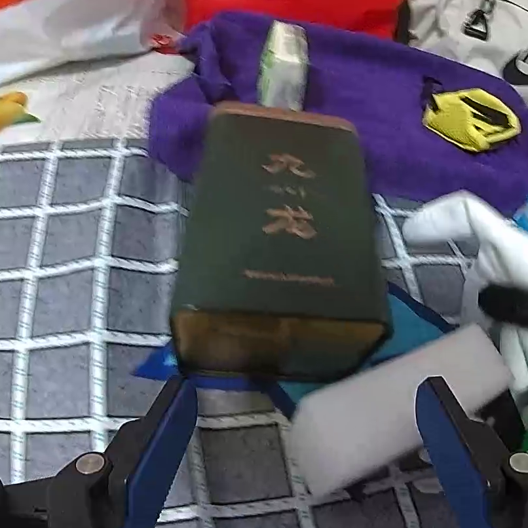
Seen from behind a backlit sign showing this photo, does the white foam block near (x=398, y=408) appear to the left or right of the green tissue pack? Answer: left
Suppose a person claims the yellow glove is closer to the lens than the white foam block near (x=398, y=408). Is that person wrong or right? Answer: wrong
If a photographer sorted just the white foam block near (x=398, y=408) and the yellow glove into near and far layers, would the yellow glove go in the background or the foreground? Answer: the background
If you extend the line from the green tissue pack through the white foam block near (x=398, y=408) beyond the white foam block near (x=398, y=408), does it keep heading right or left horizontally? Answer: right
